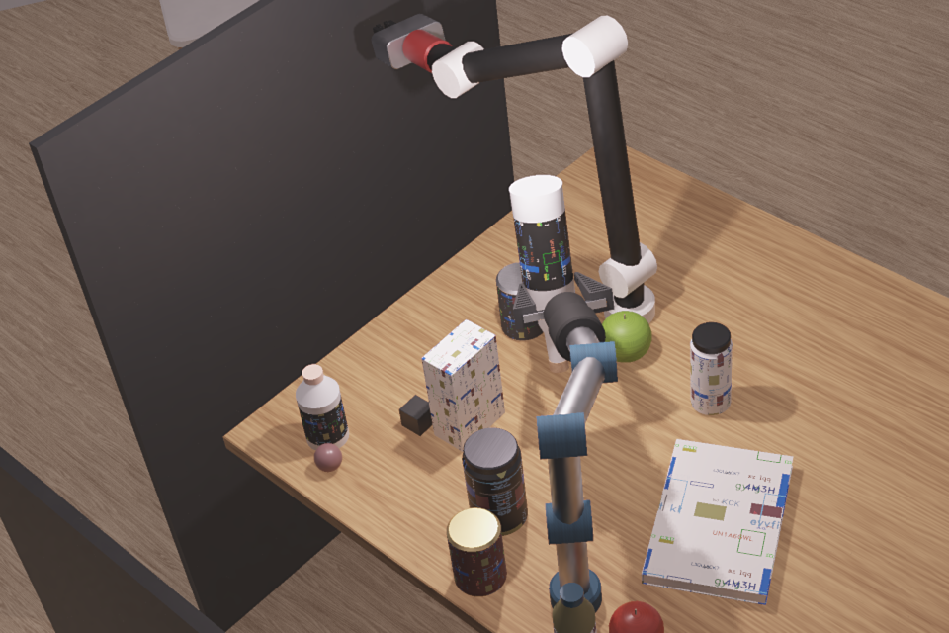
Prompt: Checking: how far is the spot at (911, 510) from my camera right now?
Response: Roughly 224 cm from the viewpoint.

Prompt: Estimate the camera's range to the box @ (464, 384).
Response: It's about 231 cm away.

Prompt: Of the two, the book @ (719, 521) and the spot at (74, 44), which is closest to the camera?
Response: I'd say the book @ (719, 521).

